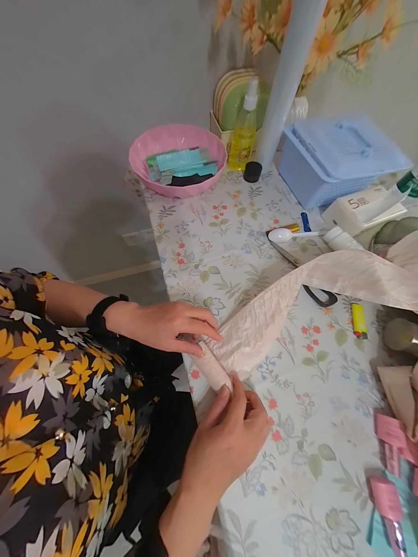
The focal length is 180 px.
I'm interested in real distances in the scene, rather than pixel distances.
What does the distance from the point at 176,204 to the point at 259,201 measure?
8.55 inches

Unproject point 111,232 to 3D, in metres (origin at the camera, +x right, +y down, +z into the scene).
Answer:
(-0.444, -0.208, 0.840)

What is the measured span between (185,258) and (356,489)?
0.458 m

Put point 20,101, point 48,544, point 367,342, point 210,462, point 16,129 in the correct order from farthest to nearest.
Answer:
point 16,129 → point 20,101 → point 367,342 → point 210,462 → point 48,544

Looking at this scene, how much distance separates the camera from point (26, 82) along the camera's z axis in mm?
340

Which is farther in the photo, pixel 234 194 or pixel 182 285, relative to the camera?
pixel 234 194

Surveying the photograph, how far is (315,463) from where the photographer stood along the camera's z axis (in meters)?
0.274

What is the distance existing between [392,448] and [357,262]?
28.5 centimetres

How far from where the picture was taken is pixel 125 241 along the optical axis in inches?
36.45

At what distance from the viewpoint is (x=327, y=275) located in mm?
356

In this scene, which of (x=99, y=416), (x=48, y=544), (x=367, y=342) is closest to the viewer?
(x=48, y=544)

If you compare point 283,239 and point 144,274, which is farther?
point 144,274

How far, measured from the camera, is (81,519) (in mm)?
188

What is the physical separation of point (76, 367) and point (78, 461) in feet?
0.337

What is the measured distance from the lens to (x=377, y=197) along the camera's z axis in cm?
40.4

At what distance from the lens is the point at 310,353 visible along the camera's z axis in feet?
1.097

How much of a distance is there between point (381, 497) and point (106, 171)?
35.54 inches

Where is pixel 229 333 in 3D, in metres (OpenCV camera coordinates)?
(0.036, 0.099, 0.331)

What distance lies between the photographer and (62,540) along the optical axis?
168 millimetres

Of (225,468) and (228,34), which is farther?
(228,34)

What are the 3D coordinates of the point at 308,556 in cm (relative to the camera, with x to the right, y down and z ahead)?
(12.7, 35.6, 23.5)

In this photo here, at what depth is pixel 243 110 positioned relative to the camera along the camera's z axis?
1.367 feet

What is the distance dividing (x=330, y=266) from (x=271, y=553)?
41.8 cm
